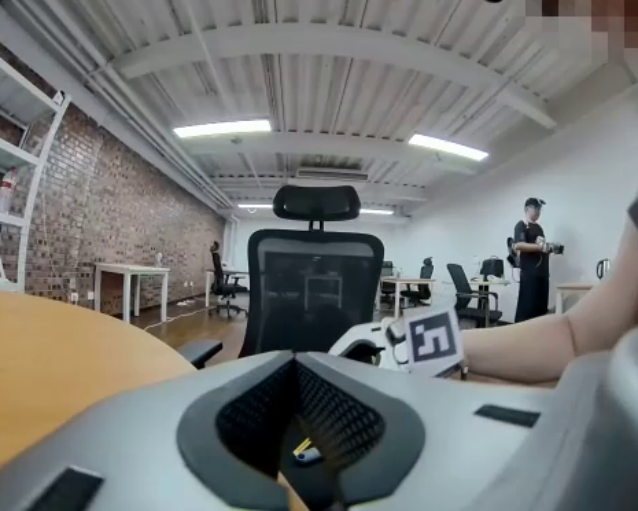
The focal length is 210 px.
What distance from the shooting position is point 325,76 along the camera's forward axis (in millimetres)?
1863

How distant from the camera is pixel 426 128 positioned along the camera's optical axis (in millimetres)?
2647

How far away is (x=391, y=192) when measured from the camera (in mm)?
4655

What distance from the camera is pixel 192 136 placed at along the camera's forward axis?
2.50 meters

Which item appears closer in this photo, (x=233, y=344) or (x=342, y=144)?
(x=233, y=344)

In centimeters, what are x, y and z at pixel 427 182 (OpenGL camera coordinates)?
(248.2, 162.4, -440.0)

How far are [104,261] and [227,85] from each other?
2.52m

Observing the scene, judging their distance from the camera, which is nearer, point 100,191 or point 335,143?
point 100,191

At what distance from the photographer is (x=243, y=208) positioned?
4429mm

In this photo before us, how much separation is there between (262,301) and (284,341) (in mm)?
160

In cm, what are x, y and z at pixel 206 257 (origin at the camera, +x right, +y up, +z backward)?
(-253.7, -5.8, -427.6)

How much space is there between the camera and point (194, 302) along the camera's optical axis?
326.8 cm

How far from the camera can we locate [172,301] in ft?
9.79

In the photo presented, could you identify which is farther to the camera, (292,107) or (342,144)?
(342,144)

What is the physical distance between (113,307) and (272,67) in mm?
3312

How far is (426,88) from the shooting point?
1911 mm

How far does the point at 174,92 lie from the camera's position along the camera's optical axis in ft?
5.70

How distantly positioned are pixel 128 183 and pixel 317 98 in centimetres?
265.4

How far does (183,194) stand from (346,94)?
313.9cm

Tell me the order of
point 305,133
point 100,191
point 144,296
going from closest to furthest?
point 100,191 → point 144,296 → point 305,133

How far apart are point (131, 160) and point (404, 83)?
3462 mm

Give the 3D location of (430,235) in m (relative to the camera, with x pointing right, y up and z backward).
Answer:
(2.492, 0.427, -4.483)

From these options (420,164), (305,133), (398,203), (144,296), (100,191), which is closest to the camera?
(100,191)
